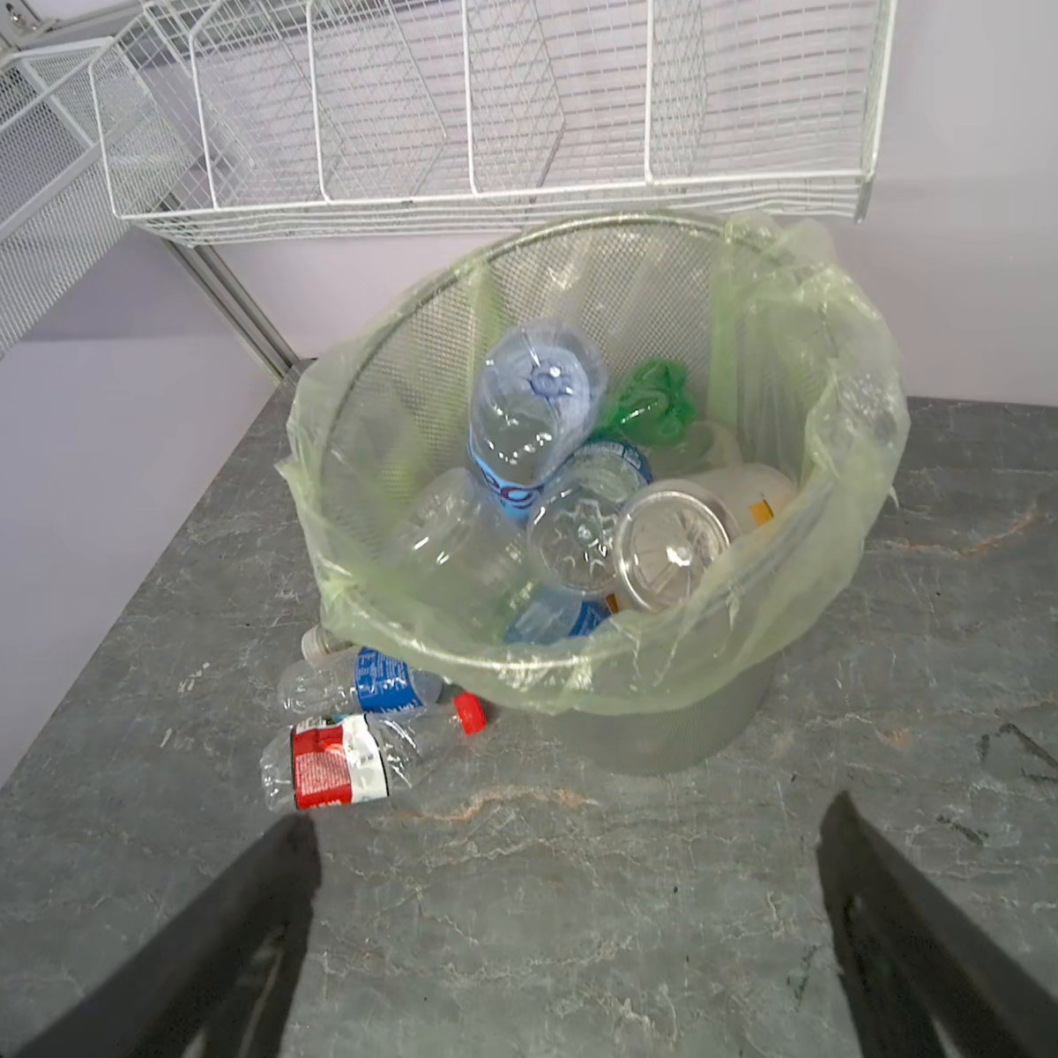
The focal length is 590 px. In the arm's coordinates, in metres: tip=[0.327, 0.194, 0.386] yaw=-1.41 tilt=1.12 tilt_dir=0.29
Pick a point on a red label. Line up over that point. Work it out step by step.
Red label: pixel (320, 755)
Where the gripper would land: (710, 943)
Error right in the image: about -0.272 m
Error up in the image: about 0.113 m
Image right, in the arm's axes = (cos(yaw), sin(yaw)) = (cos(-1.41), sin(-1.41)) = (0.160, -0.987)
Image up, in the arm's axes = (-sin(yaw), cos(yaw)) = (0.987, 0.160)
Move = error right * image right + error up * image up = -0.272 * (0.160, -0.987) + 0.113 * (0.987, 0.160) = (0.068, 0.287) m
New position = tip + move = (0.327, 0.194) + (0.068, 0.287) = (0.395, 0.481) m
Length of the move = sqrt(0.068^2 + 0.287^2) = 0.295 m
Lined up before the move (within 0.02 m)? 0.295 >= 0.02, so no
